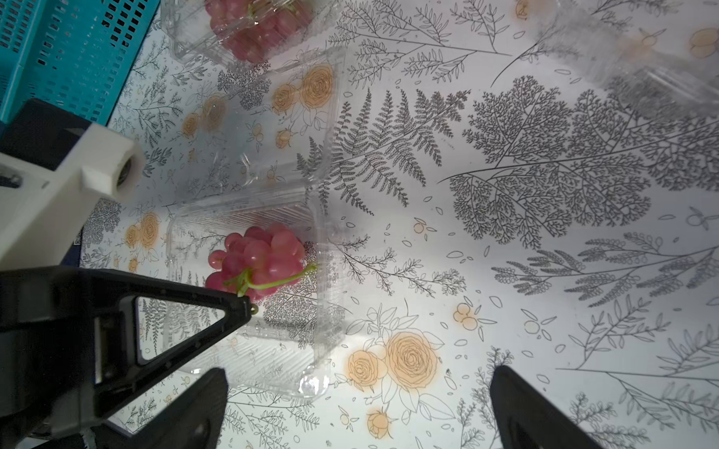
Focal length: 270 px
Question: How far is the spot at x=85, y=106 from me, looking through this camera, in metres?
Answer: approximately 0.384 metres

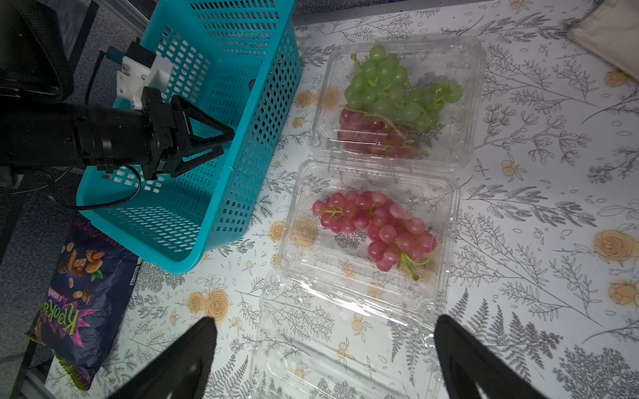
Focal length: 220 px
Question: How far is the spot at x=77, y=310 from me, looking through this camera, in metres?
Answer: approximately 0.368 metres

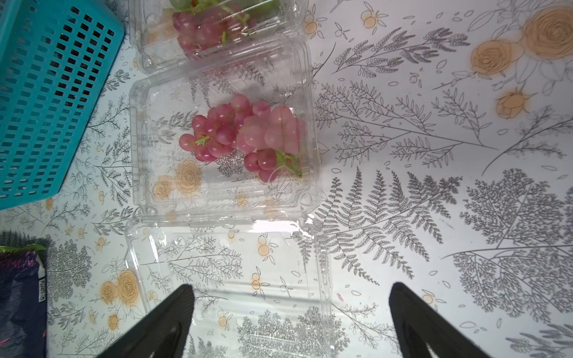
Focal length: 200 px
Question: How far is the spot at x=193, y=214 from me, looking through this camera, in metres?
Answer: approximately 0.248 metres

